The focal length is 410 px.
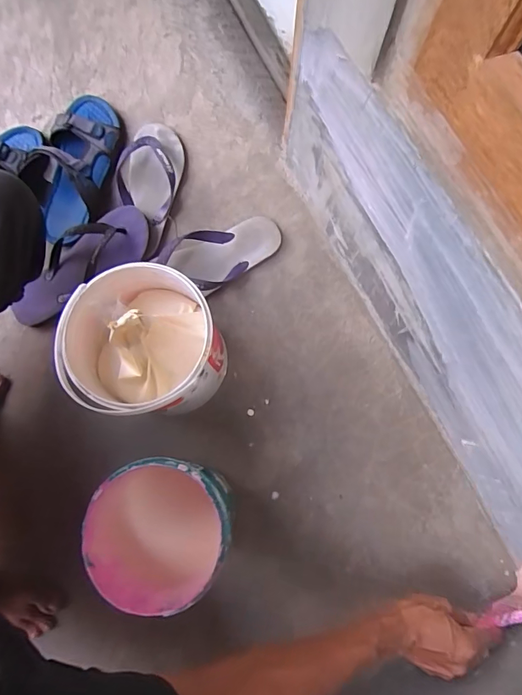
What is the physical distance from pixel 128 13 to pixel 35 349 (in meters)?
0.681

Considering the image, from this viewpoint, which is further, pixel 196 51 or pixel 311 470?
pixel 196 51

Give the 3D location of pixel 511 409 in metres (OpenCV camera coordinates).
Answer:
(0.268, 0.066, 0.441)

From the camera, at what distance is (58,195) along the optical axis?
2.299 ft

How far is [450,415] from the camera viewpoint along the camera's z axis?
56.9 cm

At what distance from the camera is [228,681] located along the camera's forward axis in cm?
36.2

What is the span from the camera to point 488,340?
42.5cm

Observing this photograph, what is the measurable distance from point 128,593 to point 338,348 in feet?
1.430

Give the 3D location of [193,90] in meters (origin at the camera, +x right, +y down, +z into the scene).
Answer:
(-0.123, -0.471, 0.754)

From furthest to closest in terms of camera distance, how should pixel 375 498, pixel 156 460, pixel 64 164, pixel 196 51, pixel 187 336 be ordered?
pixel 196 51 > pixel 64 164 > pixel 375 498 > pixel 187 336 > pixel 156 460

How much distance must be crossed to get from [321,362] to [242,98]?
1.652 feet

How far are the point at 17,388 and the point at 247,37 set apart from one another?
83.4cm

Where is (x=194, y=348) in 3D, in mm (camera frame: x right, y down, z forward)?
(-89, 1, 548)

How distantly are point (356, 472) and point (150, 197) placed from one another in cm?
56.5

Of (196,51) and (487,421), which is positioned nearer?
(487,421)

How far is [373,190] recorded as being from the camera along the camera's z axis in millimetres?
505

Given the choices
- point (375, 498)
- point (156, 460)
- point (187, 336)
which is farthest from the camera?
point (375, 498)

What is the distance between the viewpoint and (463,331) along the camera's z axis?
45.7 cm

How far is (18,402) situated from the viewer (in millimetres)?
671

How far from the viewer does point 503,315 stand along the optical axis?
1.304ft

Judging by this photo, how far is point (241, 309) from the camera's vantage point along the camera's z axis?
2.246 feet

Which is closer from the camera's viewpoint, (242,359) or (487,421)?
(487,421)

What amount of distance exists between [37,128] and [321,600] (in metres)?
0.927
